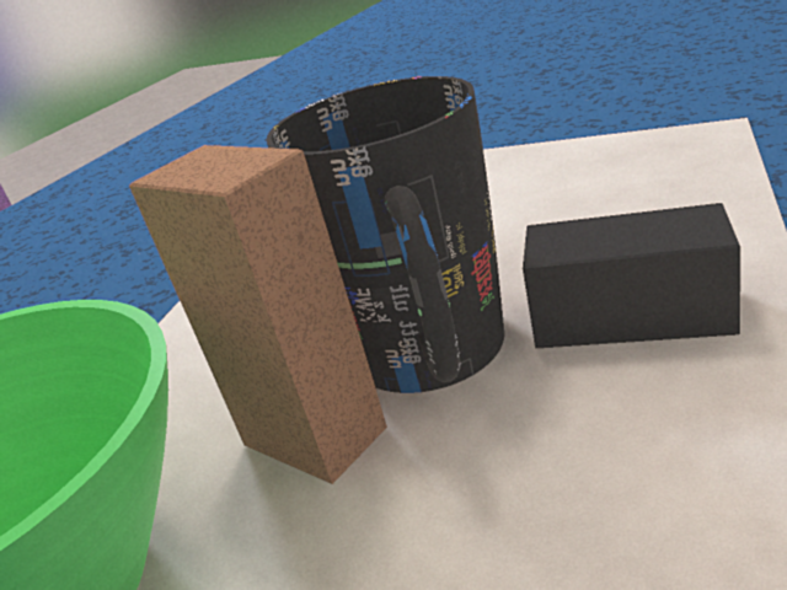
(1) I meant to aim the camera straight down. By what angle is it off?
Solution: ~61°
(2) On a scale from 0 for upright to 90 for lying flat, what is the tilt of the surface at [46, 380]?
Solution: ~25°
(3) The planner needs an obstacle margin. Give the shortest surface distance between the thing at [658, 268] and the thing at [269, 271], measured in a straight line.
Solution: ~0.069 m
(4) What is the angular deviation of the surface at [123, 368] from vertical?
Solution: ~23°
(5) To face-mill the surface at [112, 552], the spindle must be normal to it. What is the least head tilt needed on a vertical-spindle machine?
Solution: ~63°
